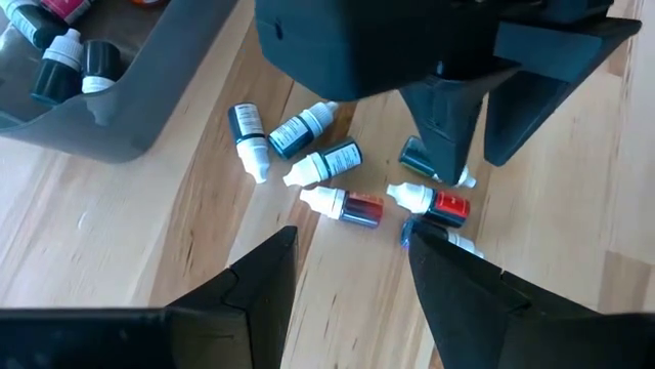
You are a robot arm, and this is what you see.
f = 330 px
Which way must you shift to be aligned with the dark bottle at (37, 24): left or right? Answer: Going by the photo, left.
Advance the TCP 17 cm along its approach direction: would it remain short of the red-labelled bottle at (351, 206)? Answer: no
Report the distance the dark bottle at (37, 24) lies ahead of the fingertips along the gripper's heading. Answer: That'd be 0.118 m.
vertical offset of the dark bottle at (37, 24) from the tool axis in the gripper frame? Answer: It's 0.080 m up.
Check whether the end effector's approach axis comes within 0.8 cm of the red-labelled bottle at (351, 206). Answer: no
